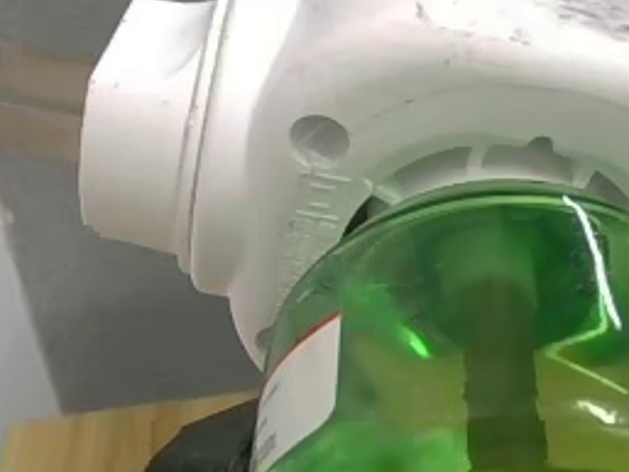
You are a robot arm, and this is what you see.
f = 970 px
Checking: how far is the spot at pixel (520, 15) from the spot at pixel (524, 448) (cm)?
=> 4.6 centimeters
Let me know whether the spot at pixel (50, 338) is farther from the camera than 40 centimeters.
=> yes
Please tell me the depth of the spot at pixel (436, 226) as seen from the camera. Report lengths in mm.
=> 75 millimeters
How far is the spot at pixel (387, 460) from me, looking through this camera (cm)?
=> 6.2 centimeters
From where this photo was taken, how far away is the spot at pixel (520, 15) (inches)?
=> 3.6 inches
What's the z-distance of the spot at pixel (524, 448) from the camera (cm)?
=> 5.9 centimeters
